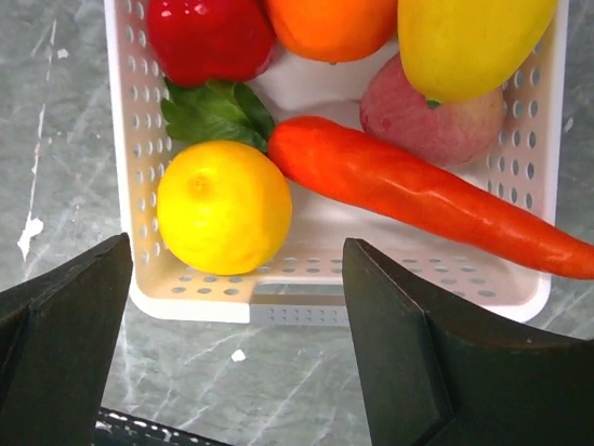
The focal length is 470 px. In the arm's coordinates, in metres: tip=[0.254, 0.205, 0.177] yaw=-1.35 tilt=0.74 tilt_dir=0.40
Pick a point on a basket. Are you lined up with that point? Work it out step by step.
Basket: at (254, 302)
Spot straight below the gripper: (275, 195)
Error right in the image ≈ -0.008 m
Error up in the image ≈ -0.054 m
Image right, in the arm's axes = (cos(yaw), sin(yaw)) = (cos(-1.35), sin(-1.35)) = (0.219, -0.976)
Image up, in the arm's axes = (-sin(yaw), cos(yaw)) = (0.976, 0.219)
Move = error right × image right + error up × image up = -0.008 × (0.219, -0.976) + (-0.054) × (0.976, 0.219) = (-0.054, -0.004) m
Goal = tip + move = (0.254, 0.205) + (-0.054, -0.004) = (0.200, 0.201) m
Length of the move = √((-0.054)² + (-0.004)²) = 0.054 m
Lined up (within 0.02 m)? 0.054 ≥ 0.02, so no
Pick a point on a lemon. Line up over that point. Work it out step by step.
Lemon: at (222, 186)
Spot straight below the gripper: (275, 195)
Error right in the image ≈ -0.025 m
Error up in the image ≈ 0.006 m
Image right, in the arm's axes = (cos(yaw), sin(yaw)) = (cos(-1.35), sin(-1.35)) = (0.219, -0.976)
Image up, in the arm's axes = (-sin(yaw), cos(yaw)) = (0.976, 0.219)
Move = error right × image right + error up × image up = -0.025 × (0.219, -0.976) + 0.006 × (0.976, 0.219) = (0.000, 0.026) m
Goal = tip + move = (0.254, 0.205) + (0.000, 0.026) = (0.254, 0.231) m
Length of the move = √(0.000² + 0.026²) = 0.026 m
Lined up already (within 0.02 m)? 0.026 ≥ 0.02, so no
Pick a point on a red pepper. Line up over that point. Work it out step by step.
Red pepper: at (210, 27)
Spot straight below the gripper: (275, 195)
Error right in the image ≈ -0.029 m
Error up in the image ≈ 0.083 m
Image right, in the arm's axes = (cos(yaw), sin(yaw)) = (cos(-1.35), sin(-1.35)) = (0.219, -0.976)
Image up, in the arm's axes = (-sin(yaw), cos(yaw)) = (0.976, 0.219)
Move = error right × image right + error up × image up = -0.029 × (0.219, -0.976) + 0.083 × (0.976, 0.219) = (0.075, 0.046) m
Goal = tip + move = (0.254, 0.205) + (0.075, 0.046) = (0.329, 0.251) m
Length of the move = √(0.075² + 0.046²) = 0.088 m
Lined up already (within 0.02 m)? 0.088 ≥ 0.02, so no
